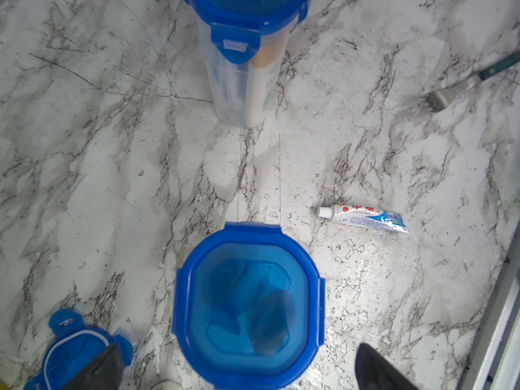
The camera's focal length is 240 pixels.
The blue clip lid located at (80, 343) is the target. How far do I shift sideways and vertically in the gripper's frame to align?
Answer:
Left: 16.2 cm / down: 13.7 cm
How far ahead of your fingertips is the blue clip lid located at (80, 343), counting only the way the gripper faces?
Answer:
11.0 cm
